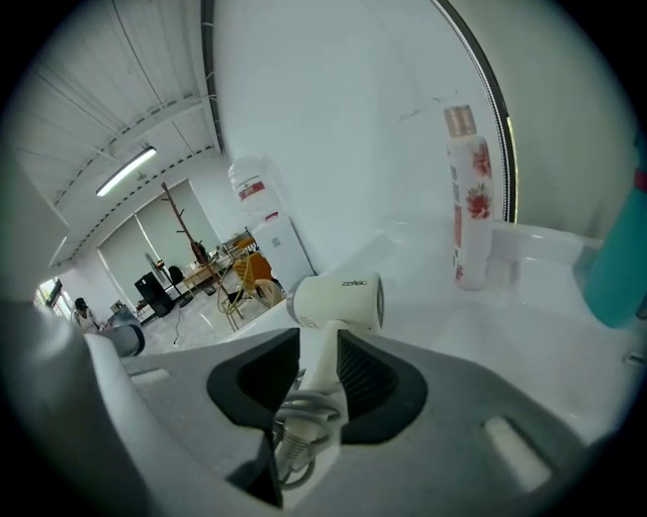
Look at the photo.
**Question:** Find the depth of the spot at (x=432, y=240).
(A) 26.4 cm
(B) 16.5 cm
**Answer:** A

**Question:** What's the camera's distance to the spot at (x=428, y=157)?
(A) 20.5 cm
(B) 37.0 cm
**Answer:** A

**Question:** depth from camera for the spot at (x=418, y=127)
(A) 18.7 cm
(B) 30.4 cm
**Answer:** A

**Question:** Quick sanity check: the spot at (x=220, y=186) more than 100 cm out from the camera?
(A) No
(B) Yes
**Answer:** B

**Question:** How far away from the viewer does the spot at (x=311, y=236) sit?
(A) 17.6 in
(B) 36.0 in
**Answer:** B

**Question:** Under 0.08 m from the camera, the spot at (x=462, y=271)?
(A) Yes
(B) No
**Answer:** B

